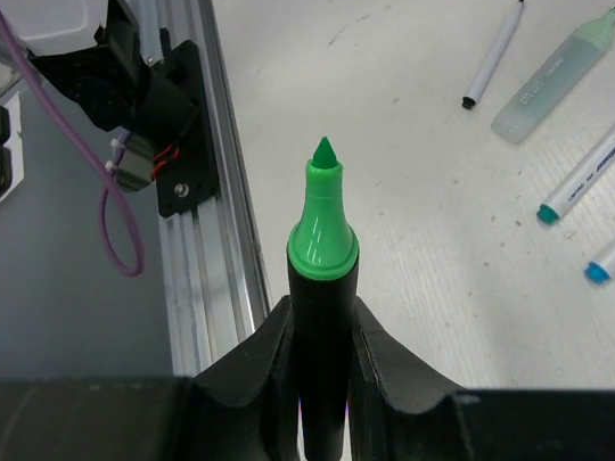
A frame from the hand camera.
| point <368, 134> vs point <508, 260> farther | point <368, 134> |
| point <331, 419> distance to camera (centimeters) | 12.3 |
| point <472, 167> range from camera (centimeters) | 29.5 |
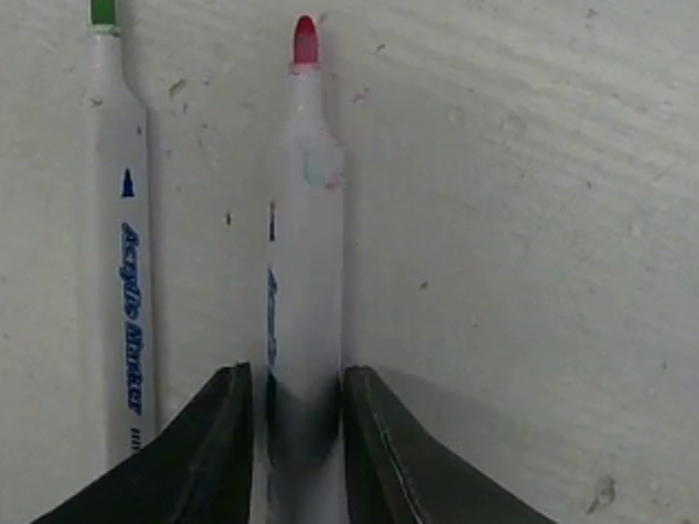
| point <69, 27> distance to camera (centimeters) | 14.7 |
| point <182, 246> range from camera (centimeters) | 15.1 |
